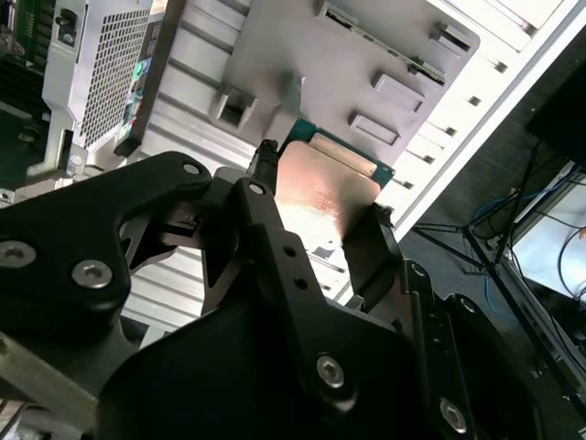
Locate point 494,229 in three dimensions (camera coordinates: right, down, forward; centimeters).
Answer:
(79.9, 4.5, 141.7)

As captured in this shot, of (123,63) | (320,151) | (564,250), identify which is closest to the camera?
(320,151)

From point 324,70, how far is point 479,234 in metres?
1.322

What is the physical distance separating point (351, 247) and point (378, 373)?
0.260 ft

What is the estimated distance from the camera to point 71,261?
63 millimetres

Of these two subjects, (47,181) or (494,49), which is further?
(494,49)

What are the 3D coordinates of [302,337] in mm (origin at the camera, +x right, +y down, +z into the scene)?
(2, 21, 65)

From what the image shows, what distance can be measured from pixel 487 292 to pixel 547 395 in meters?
1.825

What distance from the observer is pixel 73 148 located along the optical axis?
0.270m

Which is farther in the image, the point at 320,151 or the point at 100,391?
the point at 320,151

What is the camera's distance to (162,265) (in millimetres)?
538

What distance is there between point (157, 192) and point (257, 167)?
4.7cm

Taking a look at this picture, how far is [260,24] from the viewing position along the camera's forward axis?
0.355 metres

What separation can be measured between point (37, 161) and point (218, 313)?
36.1cm

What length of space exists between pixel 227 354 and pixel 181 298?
545mm

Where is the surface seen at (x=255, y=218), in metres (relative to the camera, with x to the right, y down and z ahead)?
(-0.009, 0.000, 0.095)

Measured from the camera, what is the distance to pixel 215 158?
1.446 ft

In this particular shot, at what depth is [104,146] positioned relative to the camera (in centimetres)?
35.2

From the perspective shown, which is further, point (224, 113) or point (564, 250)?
point (564, 250)

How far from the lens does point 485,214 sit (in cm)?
136.8

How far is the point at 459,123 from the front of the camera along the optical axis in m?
0.410

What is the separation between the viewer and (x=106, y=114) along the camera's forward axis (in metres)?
0.314

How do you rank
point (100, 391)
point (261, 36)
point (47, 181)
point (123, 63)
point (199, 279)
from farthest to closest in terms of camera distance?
point (199, 279) → point (261, 36) → point (123, 63) → point (47, 181) → point (100, 391)
